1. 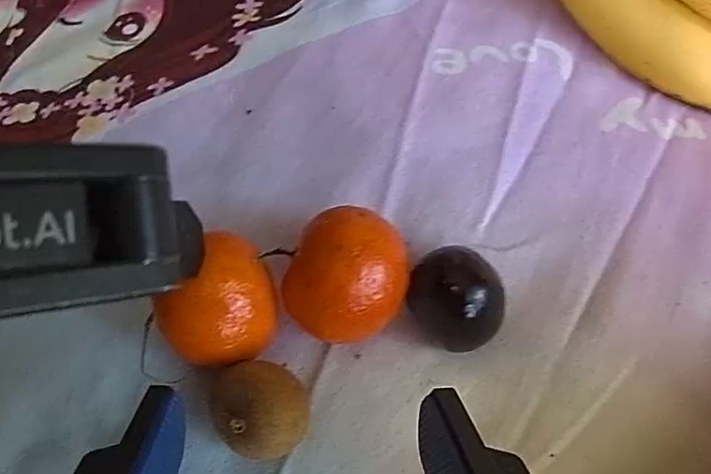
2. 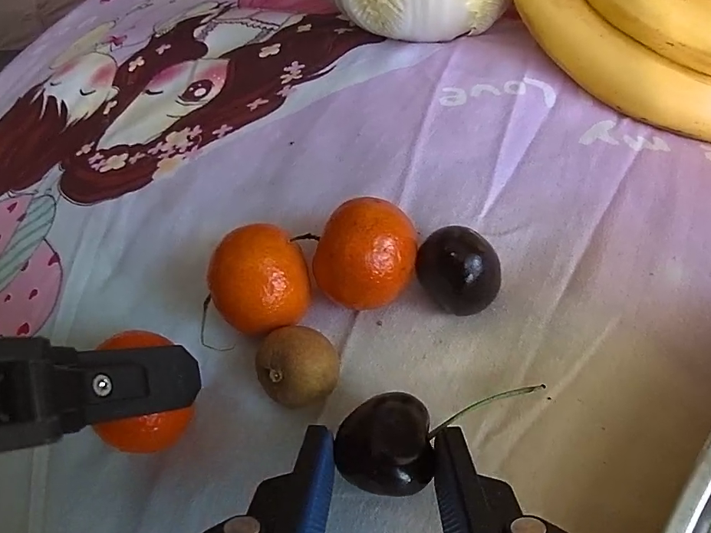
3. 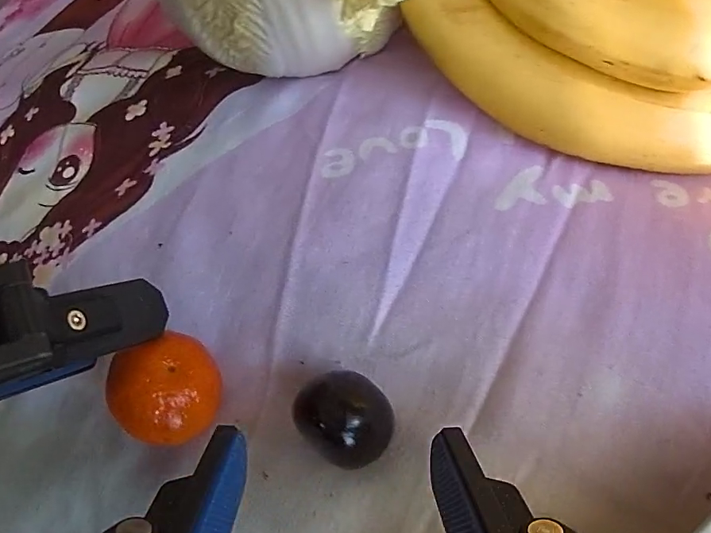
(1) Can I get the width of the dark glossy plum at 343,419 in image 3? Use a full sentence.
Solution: The span of the dark glossy plum at 343,419 in image 3 from edge to edge is 28 millimetres.
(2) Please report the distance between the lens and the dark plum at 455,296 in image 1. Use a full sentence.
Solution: Seen from the camera, the dark plum at 455,296 in image 1 lies at a depth of 142 millimetres.
